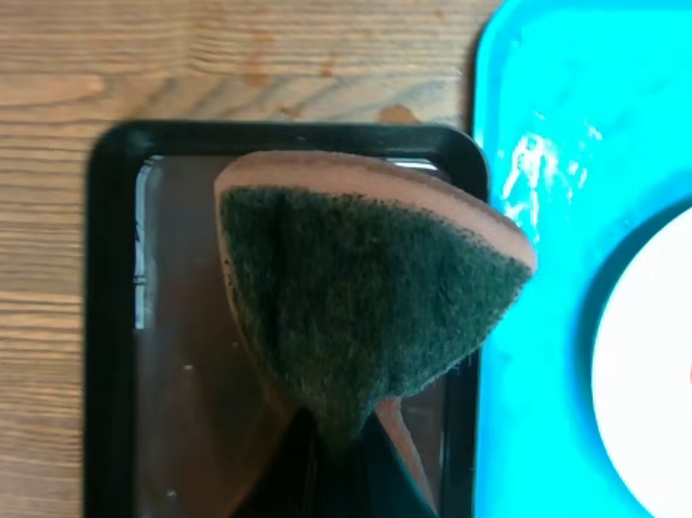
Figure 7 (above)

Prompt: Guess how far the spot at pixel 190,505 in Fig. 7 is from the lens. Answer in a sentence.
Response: From where the picture was taken, the spot at pixel 190,505 in Fig. 7 is about 26.5 centimeters away.

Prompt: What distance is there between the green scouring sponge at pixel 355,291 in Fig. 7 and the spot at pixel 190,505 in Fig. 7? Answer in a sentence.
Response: A string stretched from the green scouring sponge at pixel 355,291 in Fig. 7 to the spot at pixel 190,505 in Fig. 7 would measure 23.9 centimeters.

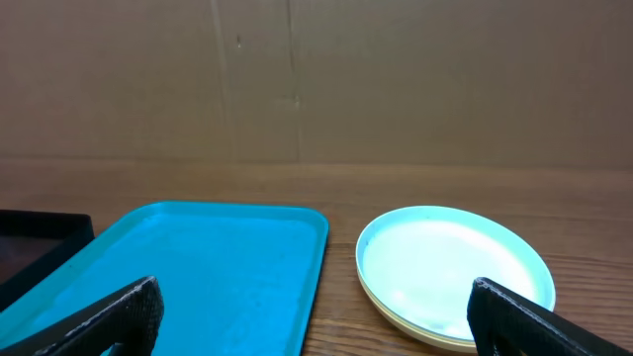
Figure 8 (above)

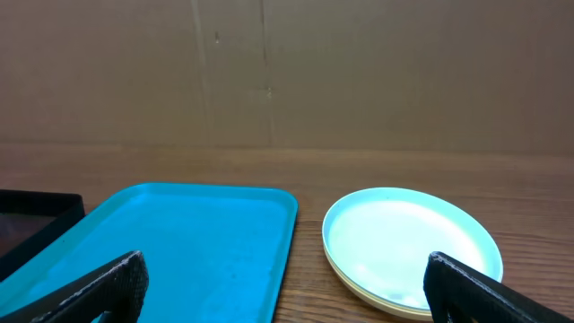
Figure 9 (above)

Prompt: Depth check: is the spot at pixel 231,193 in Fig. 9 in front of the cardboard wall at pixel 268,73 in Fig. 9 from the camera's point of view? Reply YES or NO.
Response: YES

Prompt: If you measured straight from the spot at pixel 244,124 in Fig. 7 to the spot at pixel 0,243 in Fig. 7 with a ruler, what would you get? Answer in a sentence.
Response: The estimated distance from the spot at pixel 0,243 in Fig. 7 to the spot at pixel 244,124 in Fig. 7 is 16.7 centimeters.

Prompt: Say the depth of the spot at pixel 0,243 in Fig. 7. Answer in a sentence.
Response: From where the picture was taken, the spot at pixel 0,243 in Fig. 7 is about 26.7 centimeters away.

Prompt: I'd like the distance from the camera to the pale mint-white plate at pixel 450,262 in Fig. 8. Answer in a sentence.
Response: The range from the camera to the pale mint-white plate at pixel 450,262 in Fig. 8 is 35.4 centimeters.

